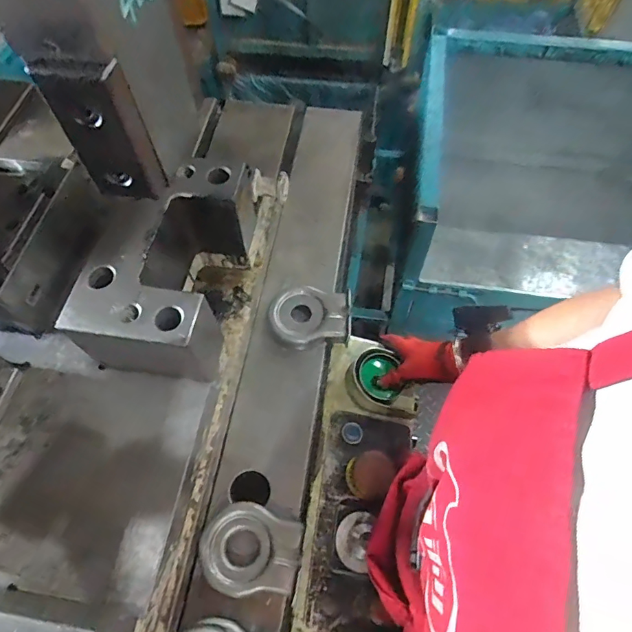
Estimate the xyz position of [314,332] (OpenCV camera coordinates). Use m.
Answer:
(-0.003, 0.024, 0.653)

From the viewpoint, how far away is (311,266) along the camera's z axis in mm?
760

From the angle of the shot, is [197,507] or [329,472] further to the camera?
[329,472]

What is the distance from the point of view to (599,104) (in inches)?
39.67

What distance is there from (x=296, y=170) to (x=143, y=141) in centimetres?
76.5

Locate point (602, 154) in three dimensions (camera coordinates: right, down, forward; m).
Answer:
(0.708, -0.399, 1.108)

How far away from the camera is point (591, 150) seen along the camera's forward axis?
3.657 feet

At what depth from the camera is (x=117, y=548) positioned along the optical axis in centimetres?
43.6

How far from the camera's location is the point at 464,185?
1362 millimetres

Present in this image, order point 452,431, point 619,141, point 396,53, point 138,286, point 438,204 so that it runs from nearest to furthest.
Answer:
point 452,431 < point 138,286 < point 396,53 < point 619,141 < point 438,204

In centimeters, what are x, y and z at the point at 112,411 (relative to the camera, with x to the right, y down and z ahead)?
(-22.3, 10.5, 48.9)

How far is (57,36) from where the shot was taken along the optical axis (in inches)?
9.31

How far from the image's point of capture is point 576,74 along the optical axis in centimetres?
97.3

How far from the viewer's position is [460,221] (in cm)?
141.8

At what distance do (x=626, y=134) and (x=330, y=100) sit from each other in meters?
1.168

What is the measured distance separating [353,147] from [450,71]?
1.579 feet

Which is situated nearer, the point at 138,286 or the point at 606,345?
the point at 606,345

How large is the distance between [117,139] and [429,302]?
87.2cm

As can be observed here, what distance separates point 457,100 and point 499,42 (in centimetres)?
34.2

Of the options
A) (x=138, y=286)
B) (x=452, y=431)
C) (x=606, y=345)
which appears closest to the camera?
(x=606, y=345)

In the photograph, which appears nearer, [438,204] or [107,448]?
[107,448]

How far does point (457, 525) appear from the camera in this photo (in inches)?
11.07

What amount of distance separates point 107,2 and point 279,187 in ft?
1.168
